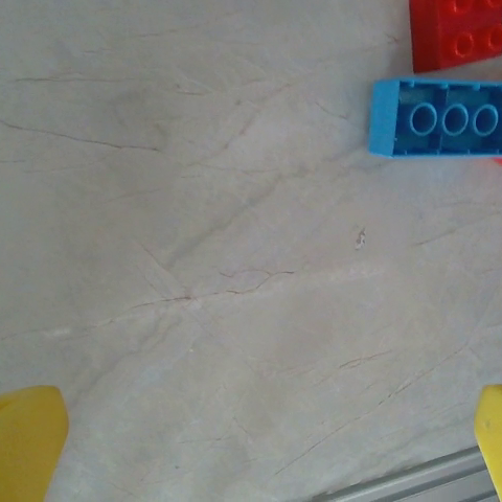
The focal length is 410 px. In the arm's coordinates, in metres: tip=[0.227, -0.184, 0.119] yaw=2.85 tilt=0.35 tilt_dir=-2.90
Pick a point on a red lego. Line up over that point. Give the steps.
Red lego: at (455, 31)
Spot straight below the gripper: (200, 270)
Gap right in the picture ~ 0.104 m
Gap up in the picture ~ 0.100 m
Picture right, in the arm's axes = (cos(yaw), sin(yaw)) = (cos(2.85), sin(2.85)) = (-0.958, 0.287)
Picture up, in the arm's axes = (-sin(yaw), cos(yaw)) = (-0.287, -0.958)
Move = gap right * picture right + gap up * picture up = 0.104 * (-0.958, 0.287) + 0.100 * (-0.287, -0.958) = (-0.128, -0.066) m
Target = tip + move = (0.227, -0.184) + (-0.128, -0.066) = (0.099, -0.250) m
Distance to move = sqrt((-0.128)**2 + (-0.066)**2) = 0.144 m
Lined up already (within 0.02 m)? 0.144 >= 0.02, so no
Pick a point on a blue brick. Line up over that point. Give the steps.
Blue brick: at (423, 117)
Spot straight below the gripper: (200, 270)
Gap right in the picture ~ 0.094 m
Gap up in the picture ~ 0.067 m
Picture right, in the arm's axes = (cos(yaw), sin(yaw)) = (cos(2.85), sin(2.85)) = (-0.958, 0.287)
Picture up, in the arm's axes = (-sin(yaw), cos(yaw)) = (-0.287, -0.958)
Move = gap right * picture right + gap up * picture up = 0.094 * (-0.958, 0.287) + 0.067 * (-0.287, -0.958) = (-0.109, -0.037) m
Target = tip + move = (0.227, -0.184) + (-0.109, -0.037) = (0.118, -0.221) m
Distance to move = sqrt((-0.109)**2 + (-0.037)**2) = 0.115 m
Lined up already (within 0.02 m)? 0.115 >= 0.02, so no
